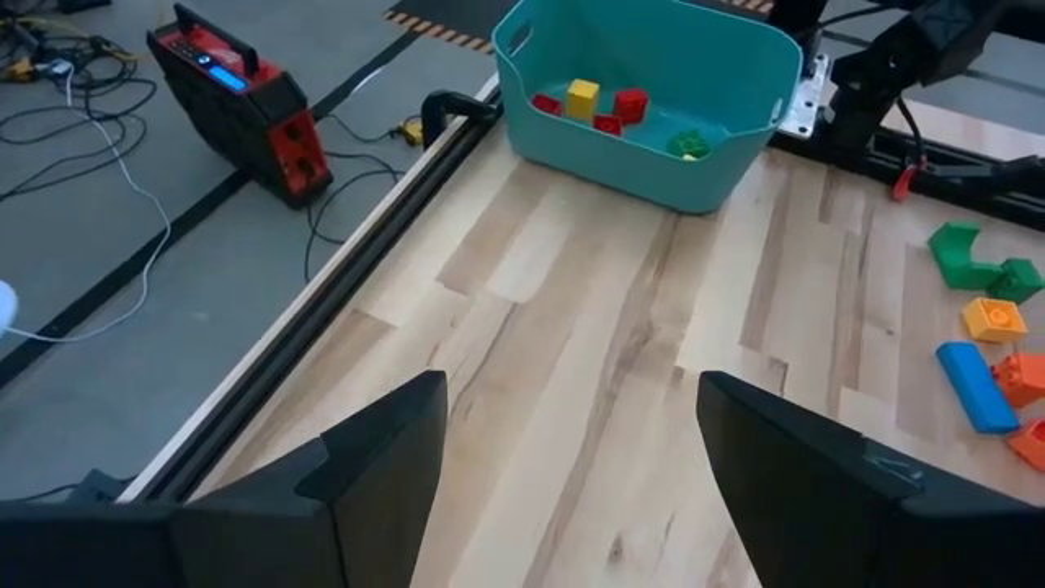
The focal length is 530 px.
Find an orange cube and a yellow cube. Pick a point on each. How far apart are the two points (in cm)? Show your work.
Orange cube: pixel (1018, 374), depth ~ 41.6 cm
Yellow cube: pixel (991, 317), depth ~ 45.4 cm
Difference across the image ~ 4.6 cm
Depth difference = 45.4 - 41.6 = 3.8 cm
Total distance = sqrt(difference across the image**2 + depth difference**2) = sqrt(4.6**2 + 3.8**2) = 6.0 cm
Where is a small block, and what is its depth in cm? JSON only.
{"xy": [991, 417], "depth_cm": 40.7}
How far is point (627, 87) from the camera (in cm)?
62.3
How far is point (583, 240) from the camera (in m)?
0.509
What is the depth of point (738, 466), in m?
0.089
